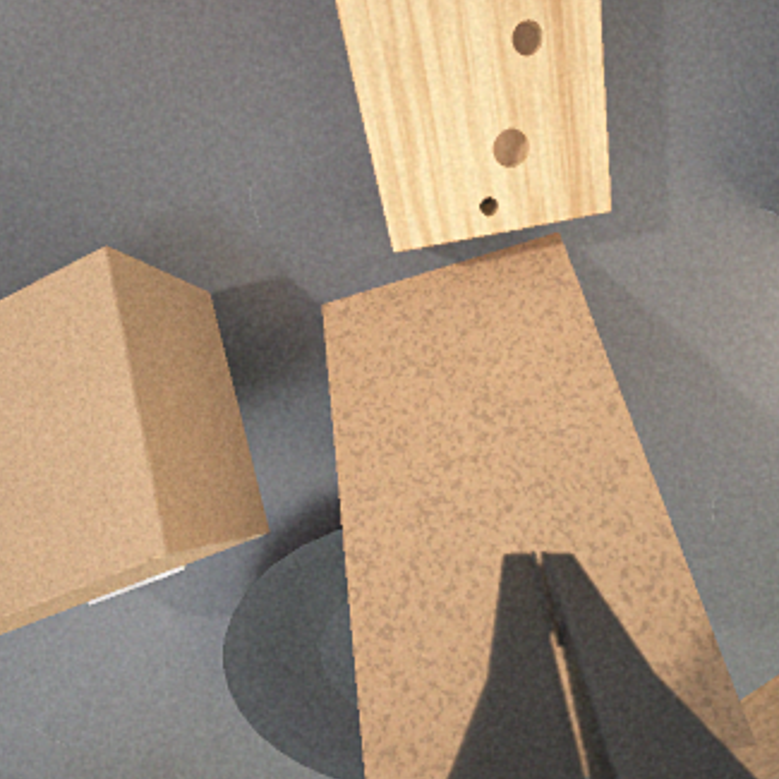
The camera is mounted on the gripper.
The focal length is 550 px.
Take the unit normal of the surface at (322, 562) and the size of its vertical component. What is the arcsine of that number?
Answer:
78 degrees
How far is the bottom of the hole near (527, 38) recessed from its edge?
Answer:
8 millimeters
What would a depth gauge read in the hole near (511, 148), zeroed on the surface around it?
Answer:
6 millimeters
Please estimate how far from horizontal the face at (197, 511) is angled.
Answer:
90 degrees
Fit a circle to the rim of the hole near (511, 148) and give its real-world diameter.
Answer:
11 millimeters
